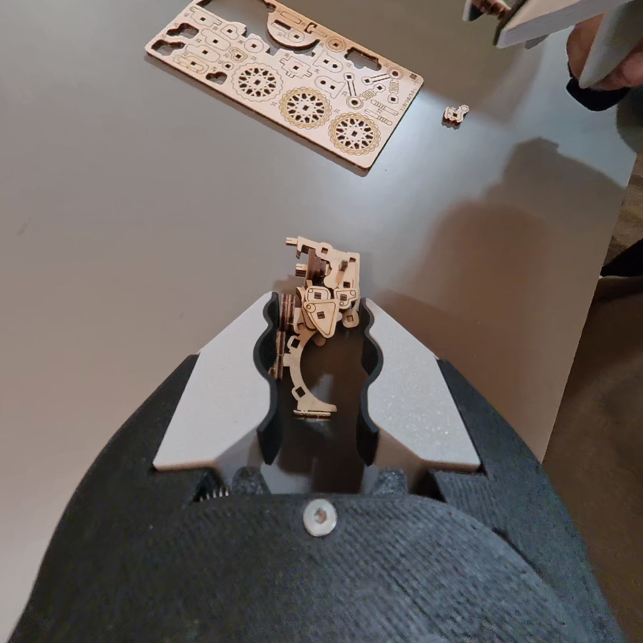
From this vantage point, how far off is the laser-cut parts sheet at (x=287, y=82)? [cm] Round it. Write numbers in words. Nineteen centimetres
What's the distance from my viewpoint to the spot at (x=148, y=274)? [cm] Round it. Write numbers in words. Fifteen centimetres
What distance is the grey table at (x=117, y=227) from the camera at? [cm] Round it. Write numbers in words. Sixteen centimetres
The spot at (x=514, y=442) or the partly built wooden model at (x=323, y=310), farther from camera? The partly built wooden model at (x=323, y=310)
Distance from camera: which is greater, the spot at (x=488, y=189) or the spot at (x=206, y=423)? The spot at (x=488, y=189)
Could you tell me how far apart the grey table at (x=117, y=227) and the laser-cut parts sheet at (x=287, y=82) really are? [cm] Round it. Write numbers in words. Fourteen centimetres
Estimate depth: the spot at (x=0, y=35). [cm] Round it. Write numbers in words. Eighteen centimetres
